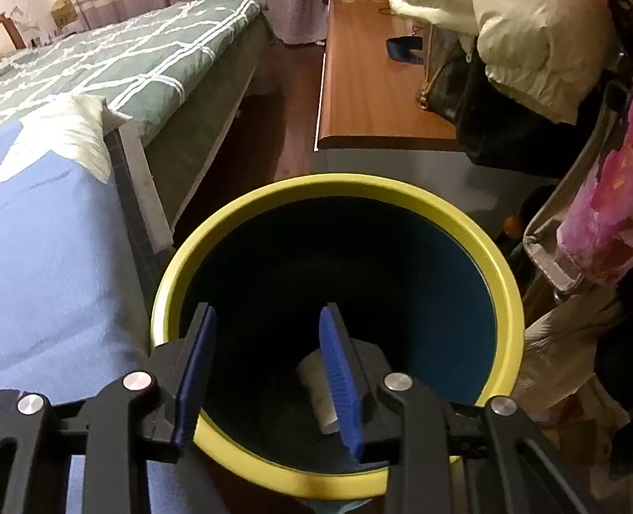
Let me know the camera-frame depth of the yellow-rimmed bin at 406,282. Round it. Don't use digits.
Thirty-one centimetres.
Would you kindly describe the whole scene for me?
A dark, round bin with a yellow rim stands in the middle of what looks like a bedroom, with a pale object inside it and a gripper's two blue-padded fingers above it. To the left are a blue cloth-covered surface and a bed with a green and white patterned cover. To the right are a brown wooden surface and a cluster of bags and fabric items, including something pink.
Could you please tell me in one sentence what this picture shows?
A black gripper with blue pads is held over a dark bin with a yellow rim, which has a pale object inside it.
